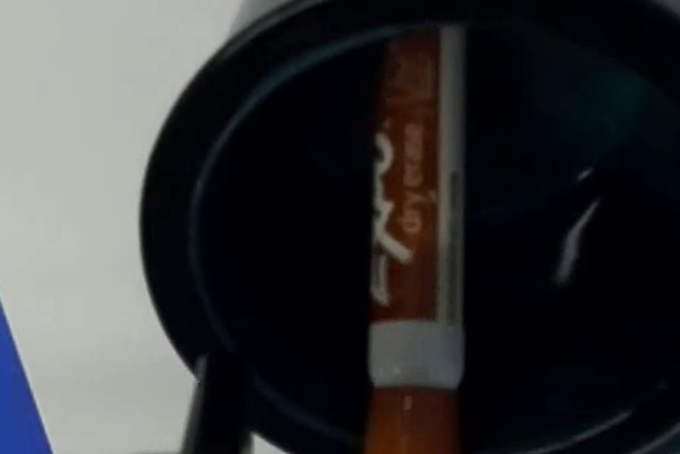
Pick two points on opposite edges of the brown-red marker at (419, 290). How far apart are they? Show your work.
True size ≈ 1.6 cm
Opposite edges: (370, 290), (462, 291)
Size in the image = √((462 - 370)² + (291 - 290)²) = 92 px
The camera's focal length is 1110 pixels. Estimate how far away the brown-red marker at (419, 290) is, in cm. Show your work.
Distance = focal length × true size / size in the image = 1110 × 1.6 / 92 = 19.3 cm
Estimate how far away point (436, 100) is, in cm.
19.5
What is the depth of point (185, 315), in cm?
18.3
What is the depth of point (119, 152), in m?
0.281
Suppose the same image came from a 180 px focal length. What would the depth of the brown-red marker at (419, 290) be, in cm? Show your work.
Distance = focal length × true size / size in the image = 180 × 1.6 / 92 = 3.1 cm
